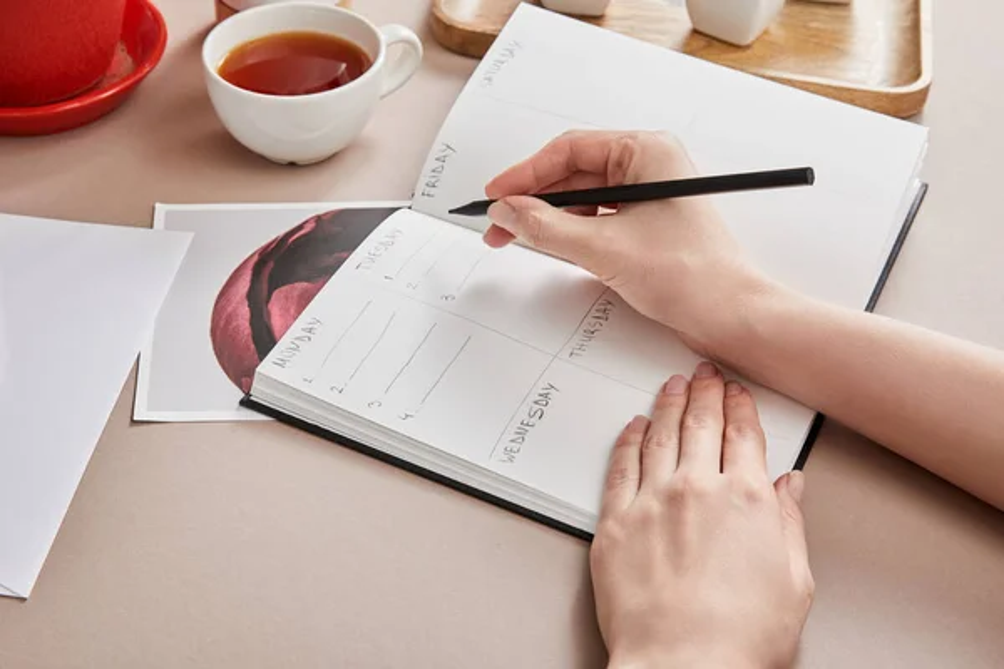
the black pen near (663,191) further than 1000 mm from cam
Nope

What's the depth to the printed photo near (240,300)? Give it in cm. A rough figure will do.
64 cm

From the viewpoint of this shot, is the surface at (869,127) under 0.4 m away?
Nope

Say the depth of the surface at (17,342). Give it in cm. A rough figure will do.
62 cm

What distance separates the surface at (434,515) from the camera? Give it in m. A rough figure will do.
0.58 m

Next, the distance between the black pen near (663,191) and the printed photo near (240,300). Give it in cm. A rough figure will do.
17 cm

